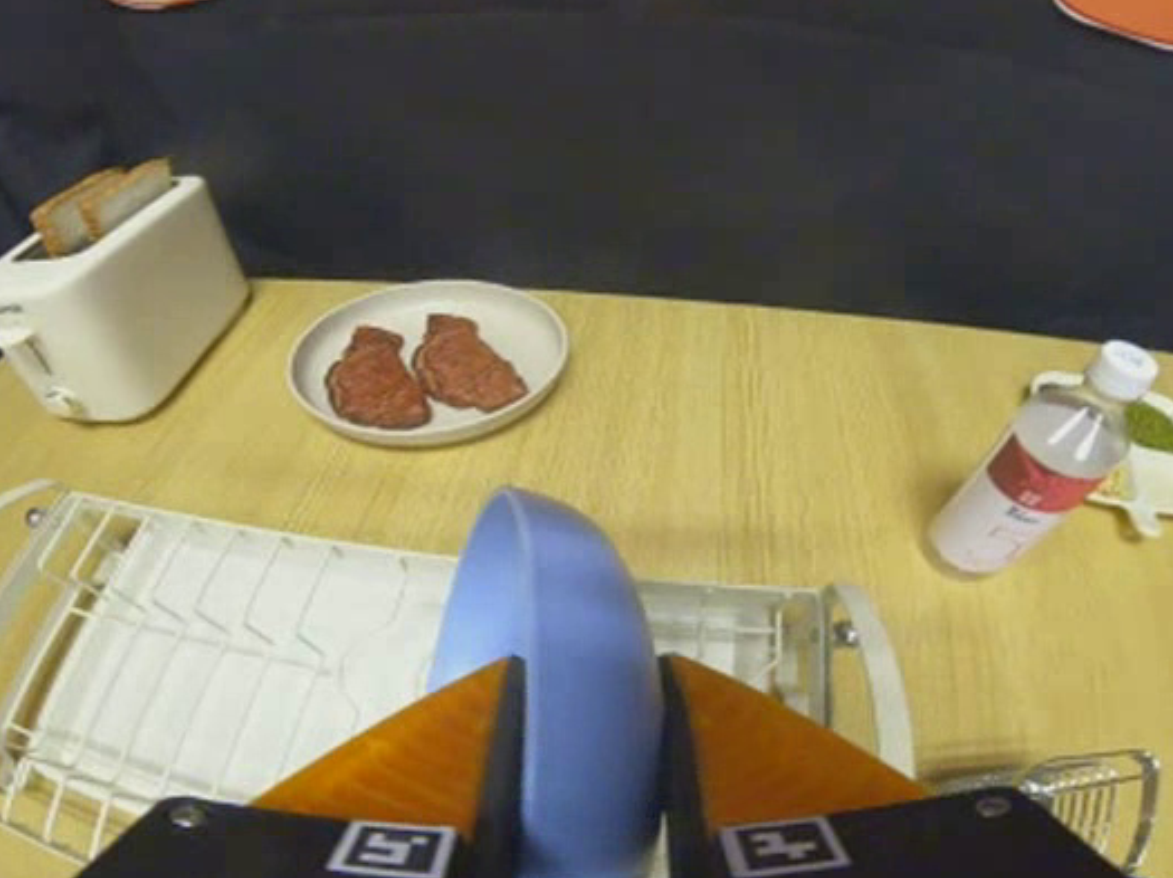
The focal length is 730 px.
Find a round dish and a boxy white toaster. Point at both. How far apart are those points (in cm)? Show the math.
Round dish: at (521, 329), depth: about 51.9 cm
Boxy white toaster: at (106, 318), depth: about 39.9 cm
Offset in the image plane: about 26.3 cm
Depth offset = 51.9 - 39.9 = 12.0 cm
Distance = sqrt(offset in the image plane^2 + depth offset^2) = sqrt(26.3^2 + 12.0^2) = 28.9 cm
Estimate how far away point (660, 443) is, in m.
0.457
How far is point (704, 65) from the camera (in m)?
0.444
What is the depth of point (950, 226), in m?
0.503
